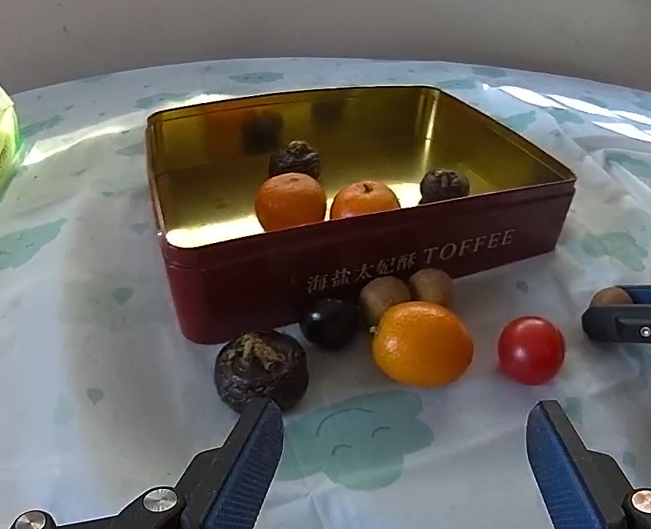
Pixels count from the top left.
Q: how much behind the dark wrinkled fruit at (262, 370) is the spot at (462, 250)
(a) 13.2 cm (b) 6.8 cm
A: b
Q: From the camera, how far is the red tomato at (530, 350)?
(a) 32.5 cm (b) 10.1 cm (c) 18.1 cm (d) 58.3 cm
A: c
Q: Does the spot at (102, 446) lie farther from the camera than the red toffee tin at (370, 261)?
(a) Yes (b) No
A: b
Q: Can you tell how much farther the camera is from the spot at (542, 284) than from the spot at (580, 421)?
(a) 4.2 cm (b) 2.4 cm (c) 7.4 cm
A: c
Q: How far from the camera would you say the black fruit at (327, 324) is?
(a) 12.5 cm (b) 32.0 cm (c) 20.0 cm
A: c
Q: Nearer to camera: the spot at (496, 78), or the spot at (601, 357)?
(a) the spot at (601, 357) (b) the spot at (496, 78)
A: a
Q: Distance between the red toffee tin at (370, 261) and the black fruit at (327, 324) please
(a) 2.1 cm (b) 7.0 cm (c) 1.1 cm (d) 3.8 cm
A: d
